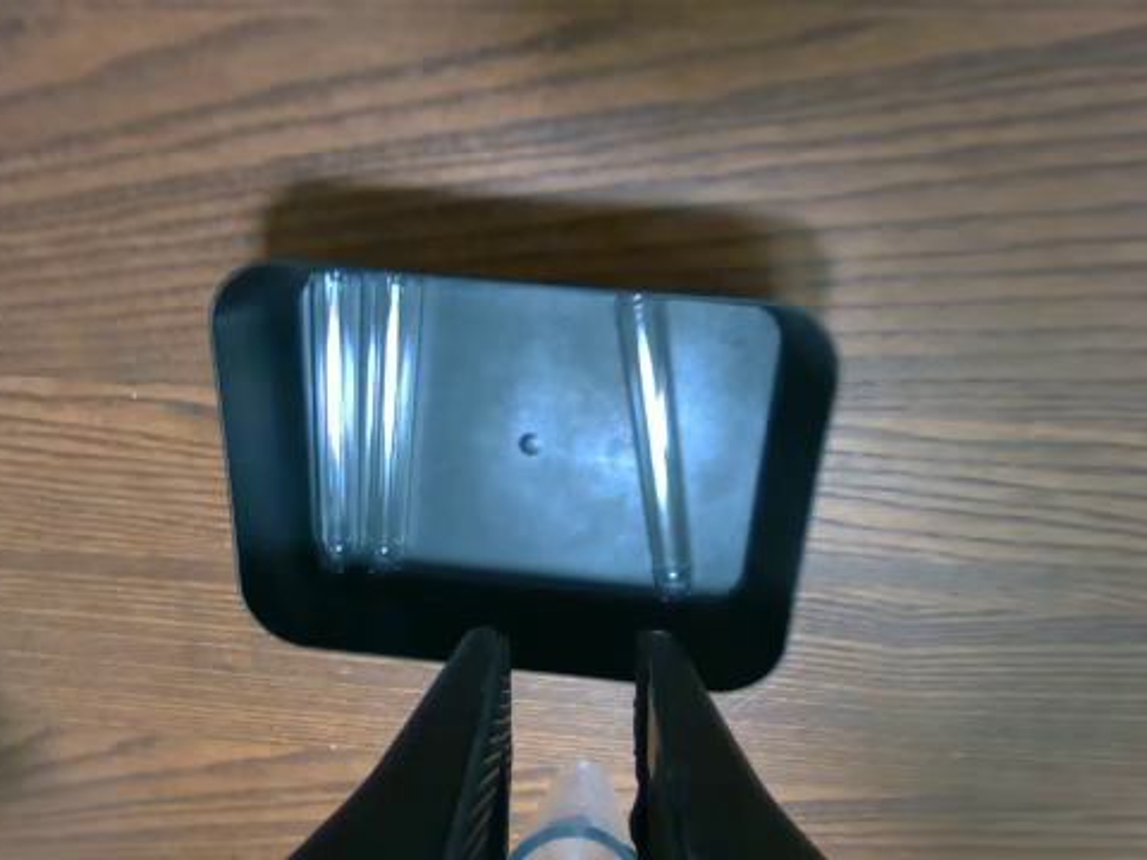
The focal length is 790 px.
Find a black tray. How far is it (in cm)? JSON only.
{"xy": [770, 574], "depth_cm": 27.0}
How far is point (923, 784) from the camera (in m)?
0.317
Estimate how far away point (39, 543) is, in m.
0.313
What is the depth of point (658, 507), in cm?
28.1
